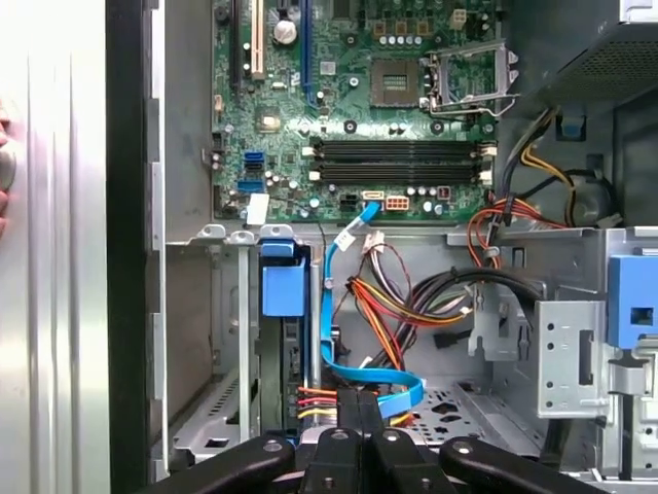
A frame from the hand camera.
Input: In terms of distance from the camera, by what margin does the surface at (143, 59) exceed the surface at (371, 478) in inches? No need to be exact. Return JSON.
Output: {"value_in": 3}
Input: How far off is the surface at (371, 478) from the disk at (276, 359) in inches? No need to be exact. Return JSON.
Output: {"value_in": 5}
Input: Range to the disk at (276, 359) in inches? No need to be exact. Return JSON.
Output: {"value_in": 9}
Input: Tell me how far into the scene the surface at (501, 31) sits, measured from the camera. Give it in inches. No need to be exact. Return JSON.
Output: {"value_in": 14}
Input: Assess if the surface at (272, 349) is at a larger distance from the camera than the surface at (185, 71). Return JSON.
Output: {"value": false}
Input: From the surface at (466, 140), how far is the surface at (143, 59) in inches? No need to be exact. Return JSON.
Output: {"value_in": 10}
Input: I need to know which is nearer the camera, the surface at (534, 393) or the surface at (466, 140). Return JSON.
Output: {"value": "surface at (534, 393)"}
